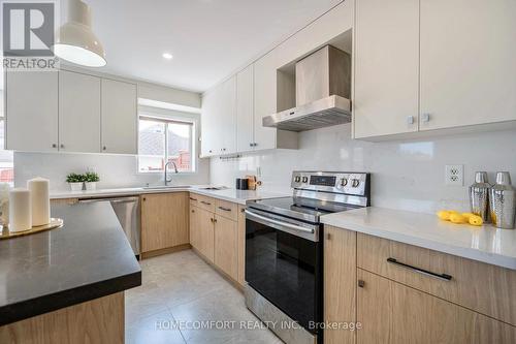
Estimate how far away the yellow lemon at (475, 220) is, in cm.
109.7
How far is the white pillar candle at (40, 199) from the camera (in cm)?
100.6
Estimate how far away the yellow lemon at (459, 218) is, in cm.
115.0
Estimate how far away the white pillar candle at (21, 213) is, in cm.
91.1
